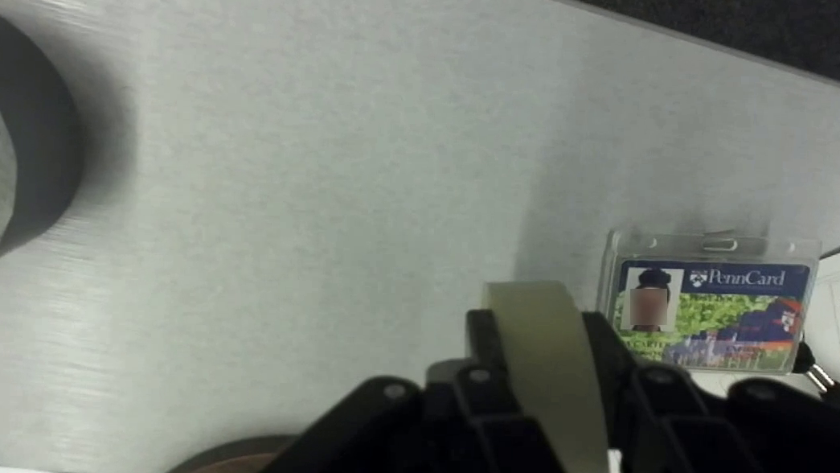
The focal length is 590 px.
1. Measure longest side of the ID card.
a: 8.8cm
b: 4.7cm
a
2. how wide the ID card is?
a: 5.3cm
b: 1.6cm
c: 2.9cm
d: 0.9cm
a
